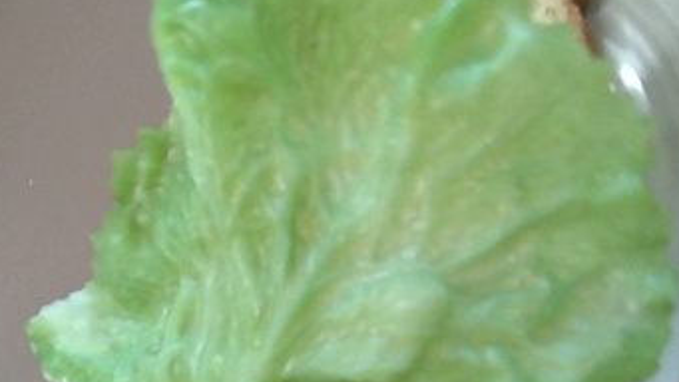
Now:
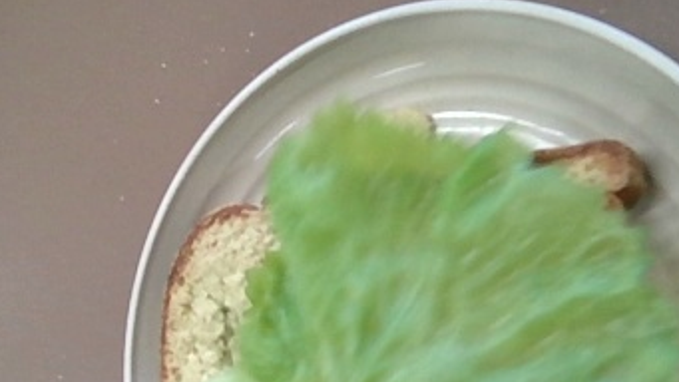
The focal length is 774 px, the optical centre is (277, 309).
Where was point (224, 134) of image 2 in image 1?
hidden
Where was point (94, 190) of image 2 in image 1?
[136, 130]
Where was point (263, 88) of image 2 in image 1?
out of view
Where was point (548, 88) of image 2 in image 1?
out of view
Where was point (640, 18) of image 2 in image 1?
out of view
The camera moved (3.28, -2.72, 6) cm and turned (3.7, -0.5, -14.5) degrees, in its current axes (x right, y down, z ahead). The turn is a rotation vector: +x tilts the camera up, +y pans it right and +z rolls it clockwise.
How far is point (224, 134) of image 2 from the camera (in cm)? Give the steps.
Same point in image 1: hidden, so can't triangulate
Estimated depth ≈ 24.9 cm
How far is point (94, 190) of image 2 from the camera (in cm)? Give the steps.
Same point in image 1: (136, 130)
Lens distortion: small
With the camera's turn undone = (136, 130) rotated by (-3.7, 0.5, 14.5) degrees = (187, 154)
Shift in x = 187 − 94 = 93 px
Pixels from centre = 187 − 277 = -90 px
Depth = (focal length × move right − pixels from centre × move ahead) / shift = (774 × 3.28 − (-90) × 6) / 93 = (2538.72 − (-540)) / 93 = 3078.72 / 93 = 33.1 cm
